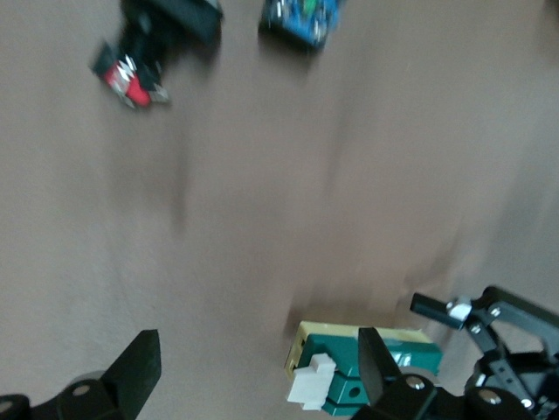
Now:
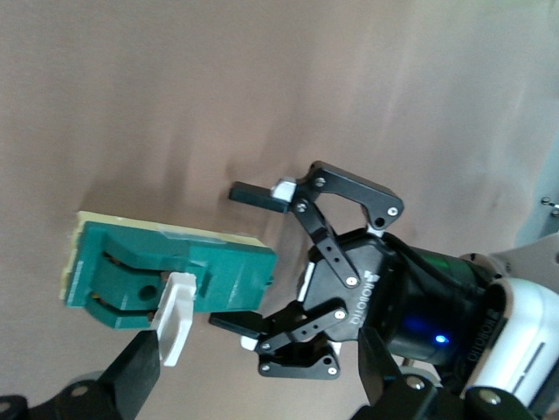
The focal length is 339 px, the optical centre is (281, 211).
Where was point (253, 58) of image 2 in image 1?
[430, 195]
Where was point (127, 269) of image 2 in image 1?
[342, 375]
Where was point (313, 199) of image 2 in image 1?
[487, 322]
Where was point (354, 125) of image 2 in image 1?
[519, 228]
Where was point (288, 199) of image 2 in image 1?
[463, 318]
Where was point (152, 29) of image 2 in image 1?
[358, 193]
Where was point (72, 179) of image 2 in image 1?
[299, 300]
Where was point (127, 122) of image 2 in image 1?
[336, 258]
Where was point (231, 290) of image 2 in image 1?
hidden
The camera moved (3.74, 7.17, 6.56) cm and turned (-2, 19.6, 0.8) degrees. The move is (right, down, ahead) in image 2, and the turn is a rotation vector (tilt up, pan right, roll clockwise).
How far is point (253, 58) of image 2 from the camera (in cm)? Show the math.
Same point in image 1: (430, 195)
Lens distortion: small
Without the rotation = (430, 195) rotated by (2, -19.6, -0.8) degrees = (305, 184)
Shift in y = 184 - 58 = 126 px
Pixels from centre = 184 - 211 = -27 px
Depth = (focal length * move down - pixels from centre * move ahead) / shift = (339 * 7.17 - (-27) * 6.56) / 126 = (2430.63 - (-177.12)) / 126 = 2607.75 / 126 = 20.7 cm
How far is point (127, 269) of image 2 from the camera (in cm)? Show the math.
Same point in image 1: (342, 375)
Lens distortion: small
Without the rotation = (342, 375) rotated by (2, -19.6, -0.8) degrees = (227, 360)
Shift in x = 227 - 127 = 100 px
Pixels from centre = 227 - 281 = -54 px
Depth = (focal length * move right - pixels from centre * move ahead) / shift = (339 * 3.74 - (-54) * 6.56) / 100 = (1267.86 - (-354.24)) / 100 = 1622.1 / 100 = 16.2 cm
